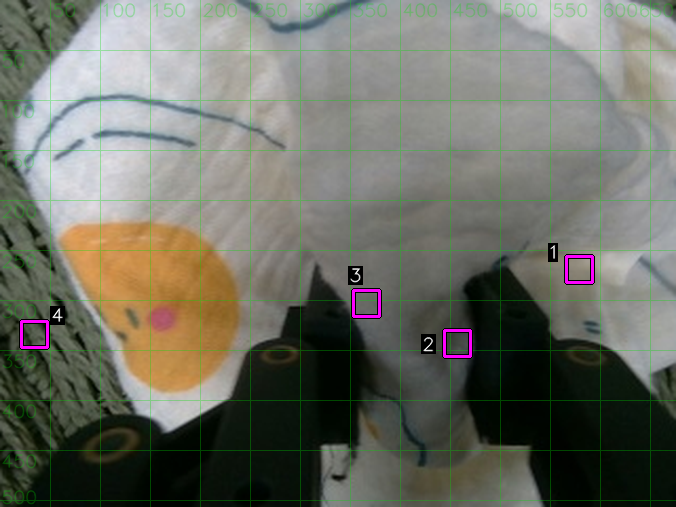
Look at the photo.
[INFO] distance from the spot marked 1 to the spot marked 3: 0.05 metres
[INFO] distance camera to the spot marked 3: 0.08 metres
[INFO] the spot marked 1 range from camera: 0.10 metres
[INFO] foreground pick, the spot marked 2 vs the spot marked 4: the spot marked 2
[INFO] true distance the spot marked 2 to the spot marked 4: 0.15 metres
